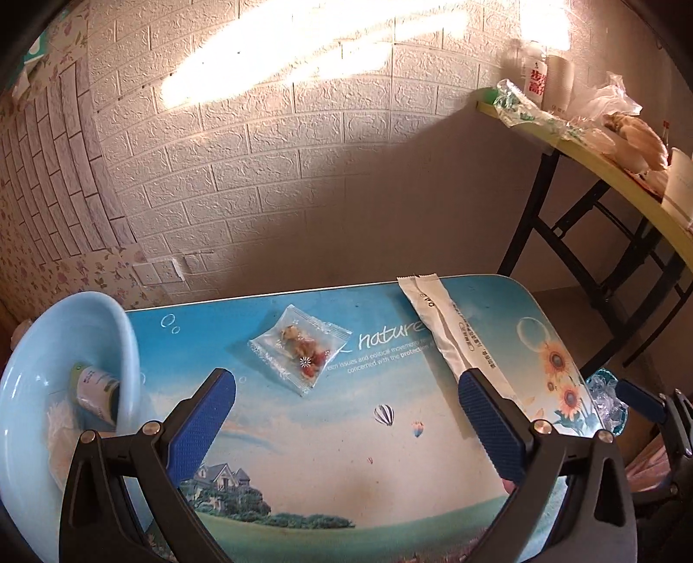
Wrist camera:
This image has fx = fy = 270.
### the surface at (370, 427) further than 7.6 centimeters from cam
Yes.

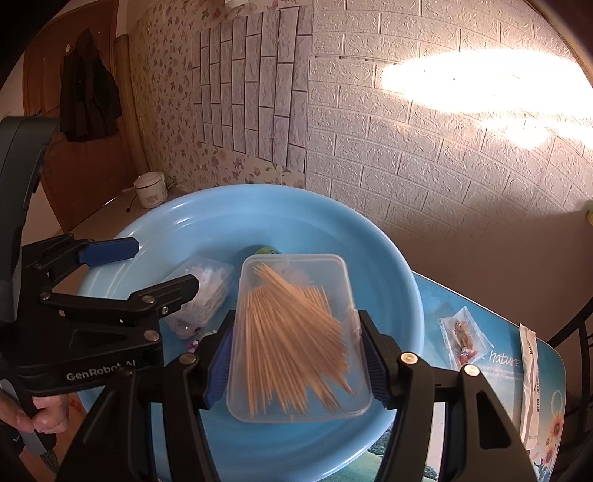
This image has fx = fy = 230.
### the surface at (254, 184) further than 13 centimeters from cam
Yes.

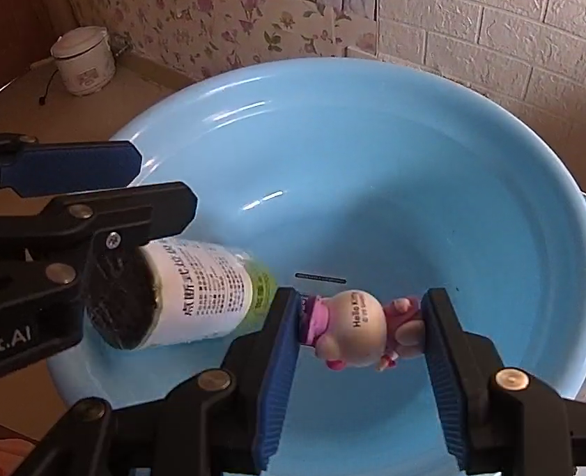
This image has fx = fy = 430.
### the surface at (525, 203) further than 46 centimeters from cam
No.

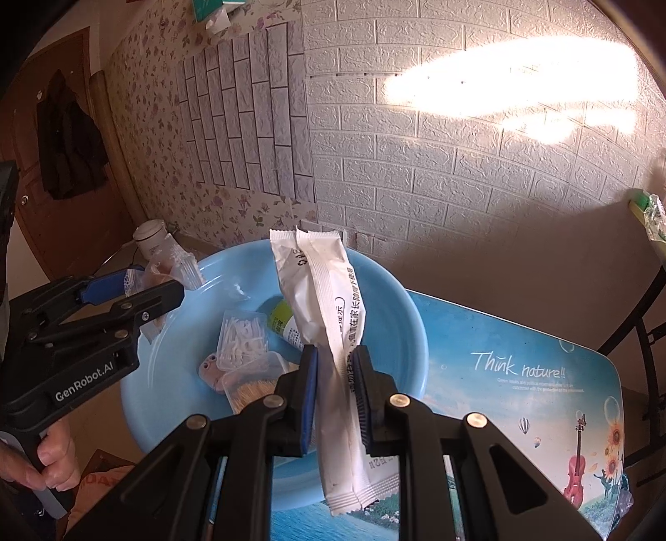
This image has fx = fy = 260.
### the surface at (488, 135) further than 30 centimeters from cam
Yes.

